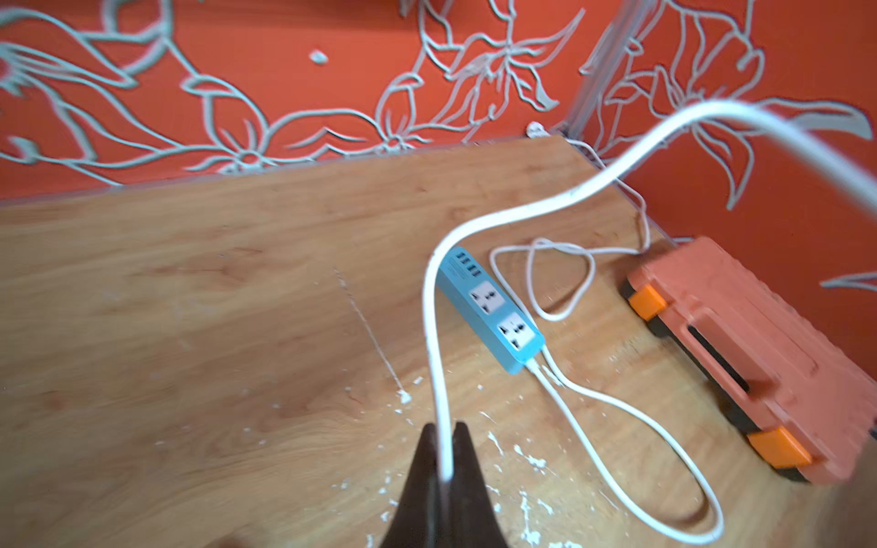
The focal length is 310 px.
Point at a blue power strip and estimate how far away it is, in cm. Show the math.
Position in the image: (491, 313)
Endpoints: (469, 324), (505, 292)
Apparent size = sqrt((505 - 469)^2 + (324 - 292)^2) = 48 px
Real size: about 5.7 cm
Distance = focal length * real size / apparent size = 310 * 5.7 / 48 = 36.8 cm
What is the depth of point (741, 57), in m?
0.49
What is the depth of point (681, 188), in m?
0.61
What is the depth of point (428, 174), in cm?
53.8
